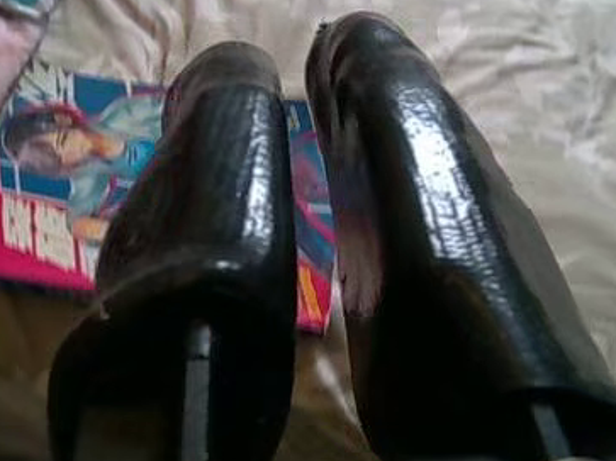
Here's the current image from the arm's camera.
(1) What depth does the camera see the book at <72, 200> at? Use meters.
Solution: roughly 0.380 meters
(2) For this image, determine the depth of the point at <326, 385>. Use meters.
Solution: roughly 0.370 meters
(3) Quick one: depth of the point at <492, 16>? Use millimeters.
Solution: roughly 525 millimeters
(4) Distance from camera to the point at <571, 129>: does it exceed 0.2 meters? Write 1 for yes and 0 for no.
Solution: 1
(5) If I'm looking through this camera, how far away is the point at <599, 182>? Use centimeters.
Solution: roughly 44.1 centimeters
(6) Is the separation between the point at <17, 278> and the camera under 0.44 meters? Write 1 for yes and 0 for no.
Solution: 1
